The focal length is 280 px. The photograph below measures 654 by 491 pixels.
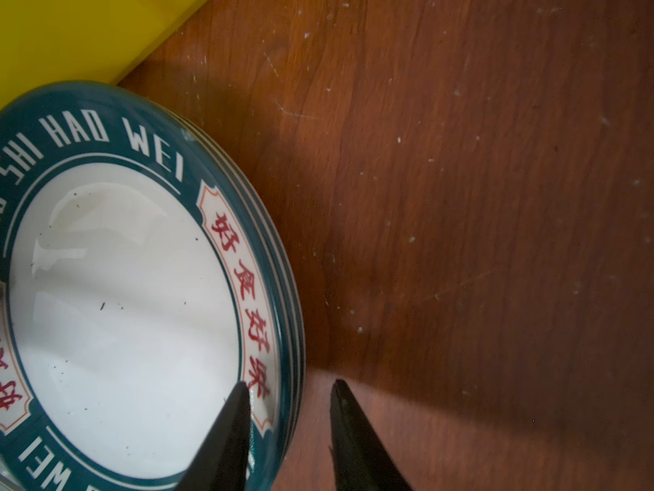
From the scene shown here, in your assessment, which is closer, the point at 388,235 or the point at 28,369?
the point at 388,235

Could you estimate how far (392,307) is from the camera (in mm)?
119

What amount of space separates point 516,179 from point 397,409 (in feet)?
0.315

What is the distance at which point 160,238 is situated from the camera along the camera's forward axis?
0.115 meters

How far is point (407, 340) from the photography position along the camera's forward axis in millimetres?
120

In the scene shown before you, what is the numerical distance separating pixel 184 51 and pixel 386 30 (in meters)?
0.091

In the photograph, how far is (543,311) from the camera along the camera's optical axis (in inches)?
4.33

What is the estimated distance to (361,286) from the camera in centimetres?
12.0

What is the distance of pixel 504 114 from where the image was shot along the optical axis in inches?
4.11

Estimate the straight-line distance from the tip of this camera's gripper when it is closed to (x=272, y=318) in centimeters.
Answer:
2.5

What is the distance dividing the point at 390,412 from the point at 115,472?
0.142m

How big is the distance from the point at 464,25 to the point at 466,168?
0.151ft

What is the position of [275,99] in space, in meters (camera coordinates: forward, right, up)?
(0.117, -0.023, 0.060)

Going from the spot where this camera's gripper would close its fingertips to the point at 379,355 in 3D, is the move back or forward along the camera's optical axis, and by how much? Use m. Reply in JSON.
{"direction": "forward", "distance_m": 0.028}

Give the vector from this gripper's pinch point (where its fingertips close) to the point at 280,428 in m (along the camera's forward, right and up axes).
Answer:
(0.005, -0.003, -0.013)

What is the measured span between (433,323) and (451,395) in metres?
0.028

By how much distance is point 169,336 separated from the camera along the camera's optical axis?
12.1 cm

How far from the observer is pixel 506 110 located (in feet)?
0.342

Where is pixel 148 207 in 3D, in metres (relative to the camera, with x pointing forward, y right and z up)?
(0.113, -0.079, 0.016)

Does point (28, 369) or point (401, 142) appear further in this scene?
point (28, 369)

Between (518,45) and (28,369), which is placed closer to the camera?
(518,45)

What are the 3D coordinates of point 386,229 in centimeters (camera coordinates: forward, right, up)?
(11.6, 2.3, 0.6)

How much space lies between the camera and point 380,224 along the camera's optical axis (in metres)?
0.116

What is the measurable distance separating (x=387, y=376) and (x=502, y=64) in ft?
0.386

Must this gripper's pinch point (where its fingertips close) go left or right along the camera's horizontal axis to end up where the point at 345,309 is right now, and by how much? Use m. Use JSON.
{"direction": "right", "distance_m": 0.021}
